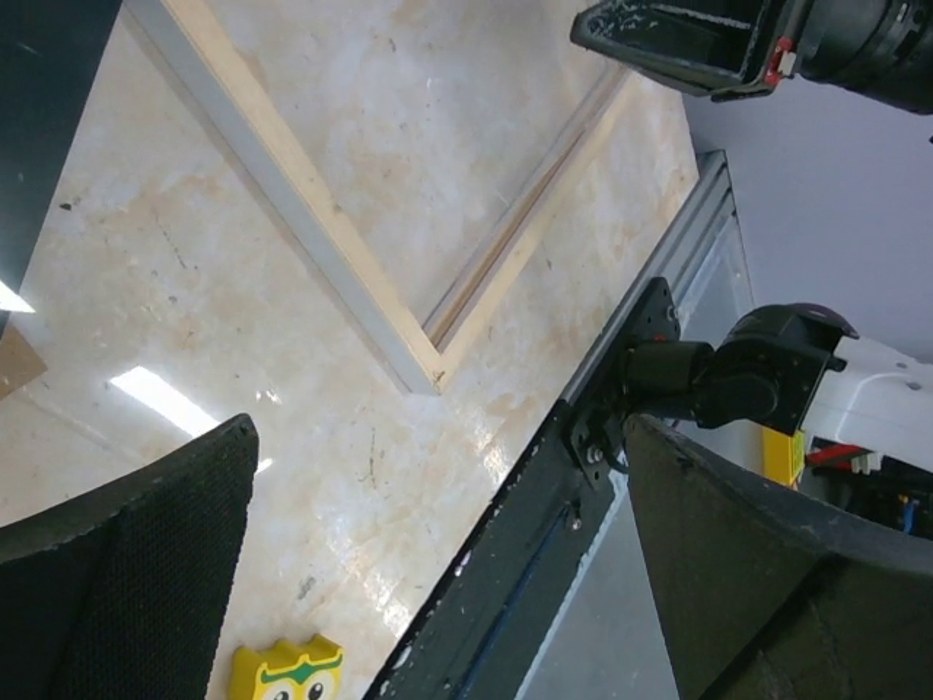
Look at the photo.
Operator: How far would my fingertips travel in a straight line to get to the owl?
Robot: Around 0.183m, I'd say.
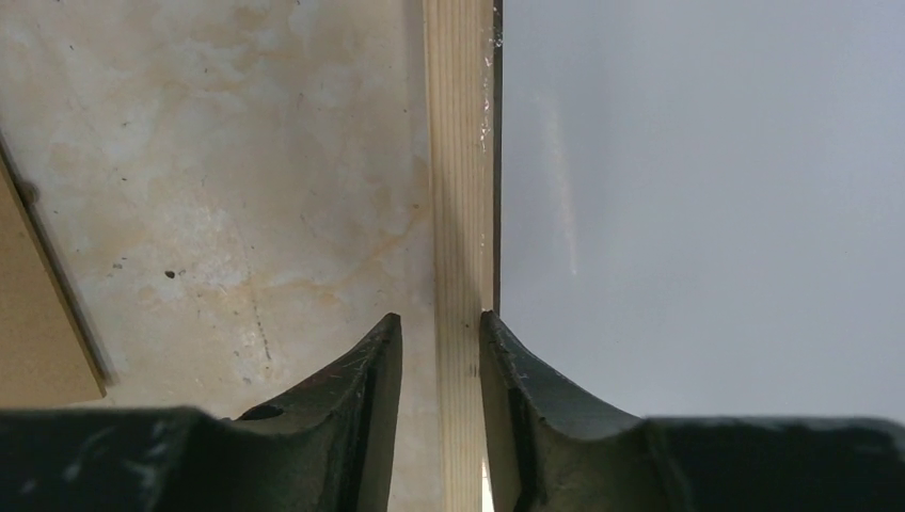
Operator: How far would my fingertips travel in a straight line to get to the plain brown backing board at <48, 368>?
Robot: Around 0.145m, I'd say.
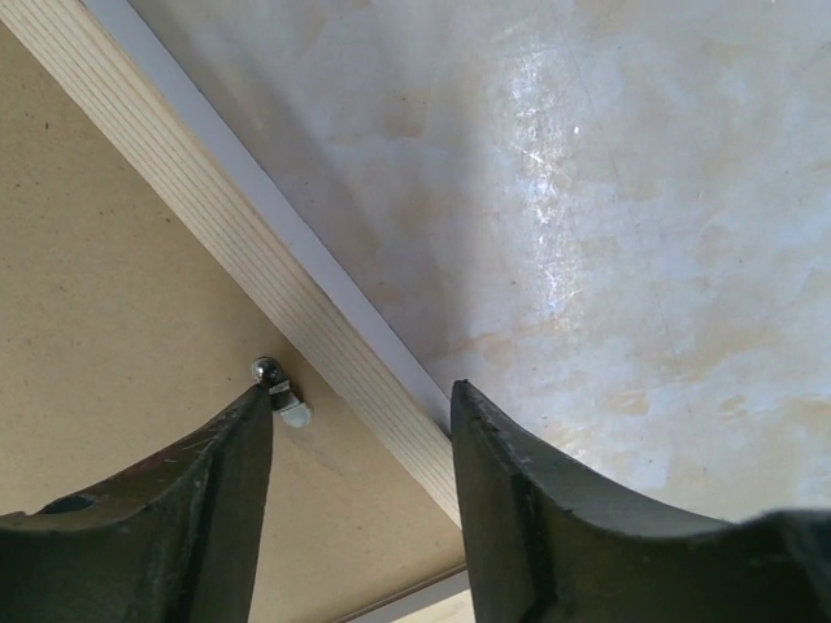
Operator: How far would my fingertips travel in a straight line to get to the wood strip at <87, 38>?
Robot: Around 0.101m, I'd say.
